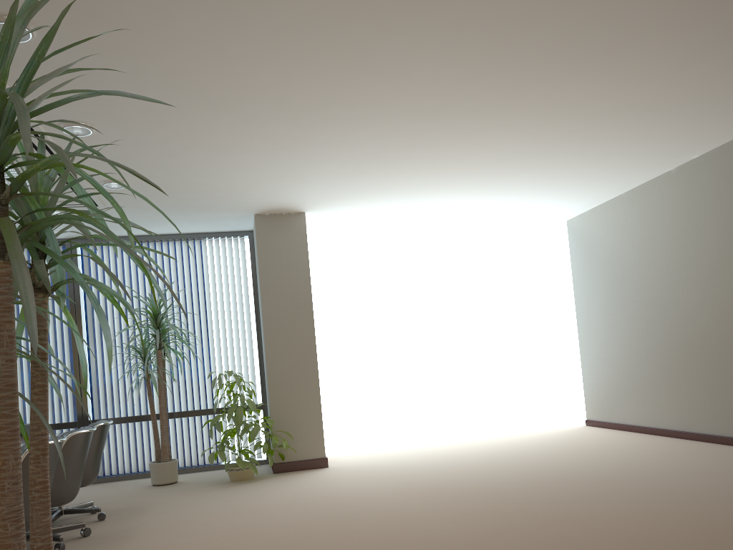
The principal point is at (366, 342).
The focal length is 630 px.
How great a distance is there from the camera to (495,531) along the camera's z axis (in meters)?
4.10

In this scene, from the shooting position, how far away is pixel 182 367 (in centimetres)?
808

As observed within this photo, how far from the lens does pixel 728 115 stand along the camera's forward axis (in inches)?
217

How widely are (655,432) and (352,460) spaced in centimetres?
371

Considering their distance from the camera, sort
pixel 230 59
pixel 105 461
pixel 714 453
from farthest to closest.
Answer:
pixel 105 461 → pixel 714 453 → pixel 230 59

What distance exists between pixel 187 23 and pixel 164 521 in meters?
3.78

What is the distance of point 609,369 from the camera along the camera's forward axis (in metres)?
8.59

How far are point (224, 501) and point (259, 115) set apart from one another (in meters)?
3.43

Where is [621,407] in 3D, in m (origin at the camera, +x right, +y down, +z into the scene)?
(3.39, 0.86, 8.38)

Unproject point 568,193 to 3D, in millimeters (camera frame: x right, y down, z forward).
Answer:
(2476, -1826, 7730)

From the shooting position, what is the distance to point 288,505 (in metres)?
5.45

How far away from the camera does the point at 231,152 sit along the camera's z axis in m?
5.34

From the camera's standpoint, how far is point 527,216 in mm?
8855

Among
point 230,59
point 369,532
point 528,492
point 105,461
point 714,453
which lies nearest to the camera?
point 230,59

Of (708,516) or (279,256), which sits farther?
(279,256)

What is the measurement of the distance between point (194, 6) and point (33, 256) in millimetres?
2301

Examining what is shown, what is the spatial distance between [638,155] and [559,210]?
2.23m

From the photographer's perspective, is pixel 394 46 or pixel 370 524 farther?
pixel 370 524

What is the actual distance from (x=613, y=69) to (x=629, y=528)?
10.1ft

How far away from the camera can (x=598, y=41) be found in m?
3.97

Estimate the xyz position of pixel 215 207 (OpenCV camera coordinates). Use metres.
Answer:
(-1.68, -1.49, 6.99)

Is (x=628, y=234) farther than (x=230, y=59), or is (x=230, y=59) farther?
(x=628, y=234)

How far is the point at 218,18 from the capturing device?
336cm
